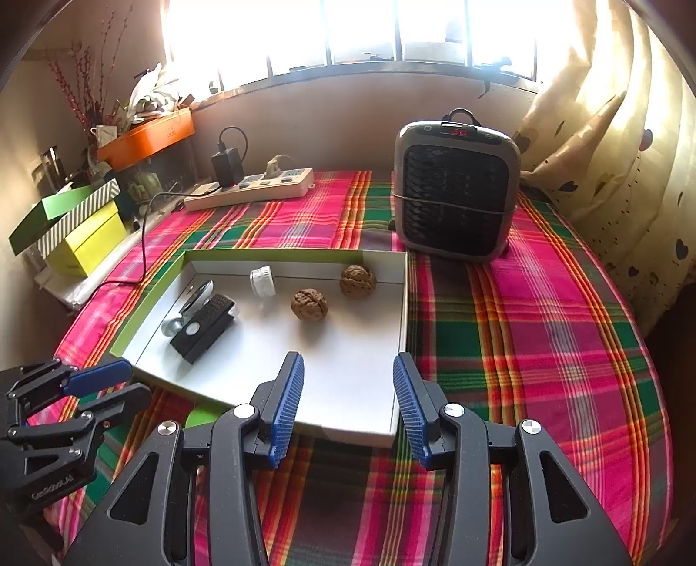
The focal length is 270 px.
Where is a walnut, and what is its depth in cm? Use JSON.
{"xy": [310, 307], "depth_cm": 19.8}
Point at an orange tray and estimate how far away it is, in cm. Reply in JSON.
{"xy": [158, 134], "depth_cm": 39.3}
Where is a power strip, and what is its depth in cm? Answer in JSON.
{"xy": [293, 183], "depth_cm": 38.8}
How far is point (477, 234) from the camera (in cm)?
21.6
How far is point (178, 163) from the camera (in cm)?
51.3
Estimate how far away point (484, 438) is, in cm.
6.2
